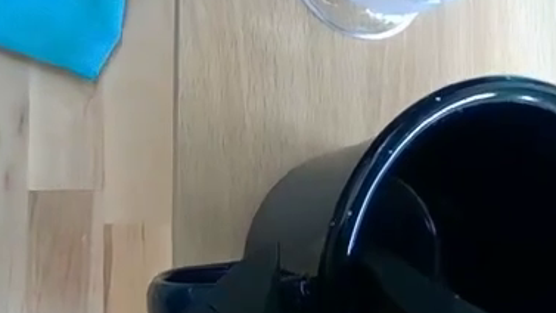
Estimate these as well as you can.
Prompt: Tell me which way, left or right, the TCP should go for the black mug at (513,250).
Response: Right.

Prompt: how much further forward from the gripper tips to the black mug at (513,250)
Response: Roughly 4 centimetres.

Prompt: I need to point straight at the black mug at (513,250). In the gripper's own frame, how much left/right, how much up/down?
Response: Right by 7 centimetres, down by 2 centimetres.

